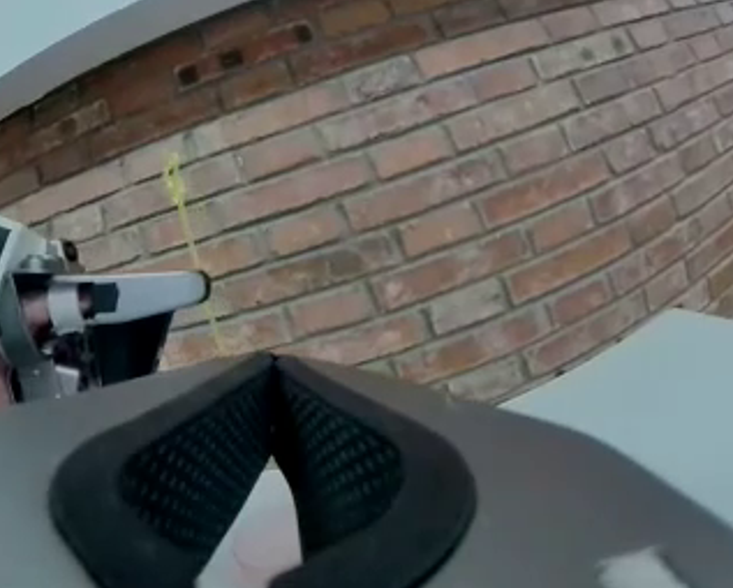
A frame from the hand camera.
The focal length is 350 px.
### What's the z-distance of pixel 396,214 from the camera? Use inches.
19.2 in

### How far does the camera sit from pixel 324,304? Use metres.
0.501 m

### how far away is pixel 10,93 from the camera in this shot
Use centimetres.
29.6 cm

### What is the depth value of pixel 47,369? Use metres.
0.180 m

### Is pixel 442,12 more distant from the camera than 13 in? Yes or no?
yes

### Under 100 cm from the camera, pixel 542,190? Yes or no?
yes

